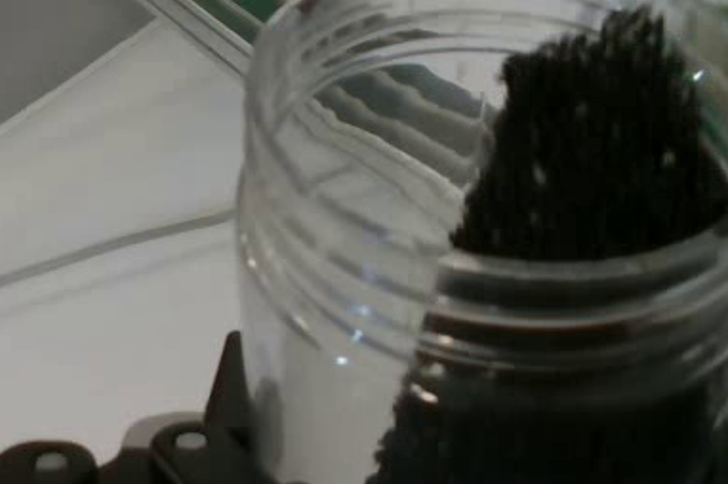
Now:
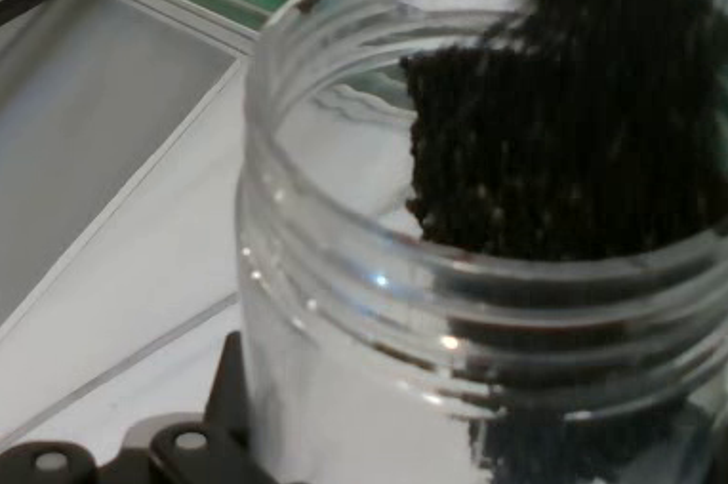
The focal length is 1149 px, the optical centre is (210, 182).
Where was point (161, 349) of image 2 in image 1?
[15, 284]
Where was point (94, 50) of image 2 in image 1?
out of view
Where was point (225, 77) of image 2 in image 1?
[141, 33]
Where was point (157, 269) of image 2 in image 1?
[29, 205]
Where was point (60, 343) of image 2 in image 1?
out of view
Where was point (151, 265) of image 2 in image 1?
[24, 200]
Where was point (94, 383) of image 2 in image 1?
out of view
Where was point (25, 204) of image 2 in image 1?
out of view
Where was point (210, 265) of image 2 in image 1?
[84, 213]
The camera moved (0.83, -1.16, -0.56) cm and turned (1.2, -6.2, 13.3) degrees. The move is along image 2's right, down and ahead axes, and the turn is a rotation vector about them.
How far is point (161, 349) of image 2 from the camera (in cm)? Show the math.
Same point in image 1: (15, 284)
Lens distortion: small
With the camera's turn undone = (15, 284) rotated by (-1.2, 6.2, -13.3) degrees = (171, 334)
Disparity in y = 334 - 349 = -15 px
Pixels from centre = 334 - 182 = 152 px
Depth = (focal length × move down - pixels from centre × move ahead) / disparity = (1149 × (-1.16) - 152 × (-0.56)) / (-15) = (-1332.84 - (-85.12)) / (-15) = -1247.72 / (-15) = 83.2 cm
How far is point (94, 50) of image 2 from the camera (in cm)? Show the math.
Same point in image 1: out of view, so can't triangulate
Estimated depth ≈ 107.8 cm
